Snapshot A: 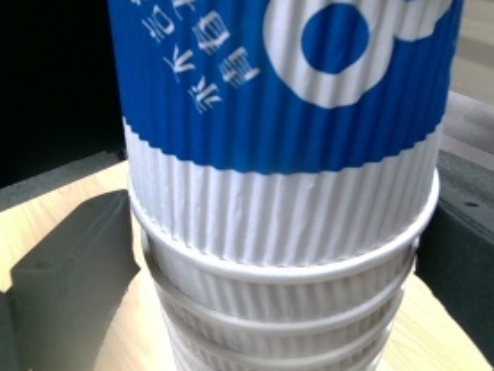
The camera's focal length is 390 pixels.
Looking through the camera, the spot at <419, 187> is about 6.7 centimetres away.
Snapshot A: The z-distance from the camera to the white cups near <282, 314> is 7.0 centimetres.
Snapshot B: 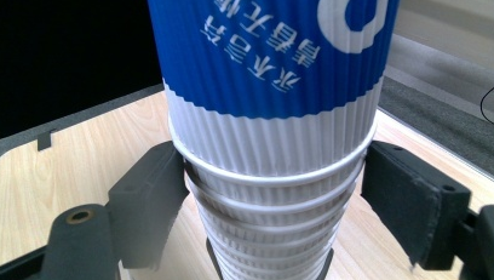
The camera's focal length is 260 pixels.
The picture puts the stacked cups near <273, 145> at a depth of 6.0 centimetres.
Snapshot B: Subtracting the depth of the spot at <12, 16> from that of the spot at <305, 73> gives -76.2 centimetres.
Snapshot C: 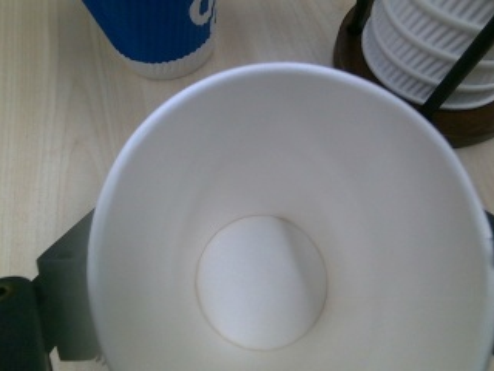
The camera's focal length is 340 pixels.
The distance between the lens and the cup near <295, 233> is 14.2 centimetres.
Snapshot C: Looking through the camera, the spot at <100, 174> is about 17.3 centimetres away.
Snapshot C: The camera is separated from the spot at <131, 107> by 18.7 centimetres.
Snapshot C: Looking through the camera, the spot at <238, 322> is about 12.5 centimetres away.
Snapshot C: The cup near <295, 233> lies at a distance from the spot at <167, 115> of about 8.6 centimetres.
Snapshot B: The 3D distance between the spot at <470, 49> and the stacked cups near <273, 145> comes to 167.8 centimetres.
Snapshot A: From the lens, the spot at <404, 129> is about 5.6 centimetres away.
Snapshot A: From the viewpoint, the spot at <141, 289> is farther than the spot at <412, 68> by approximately 34.5 centimetres.
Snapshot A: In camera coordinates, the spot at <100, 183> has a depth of 53.3 centimetres.
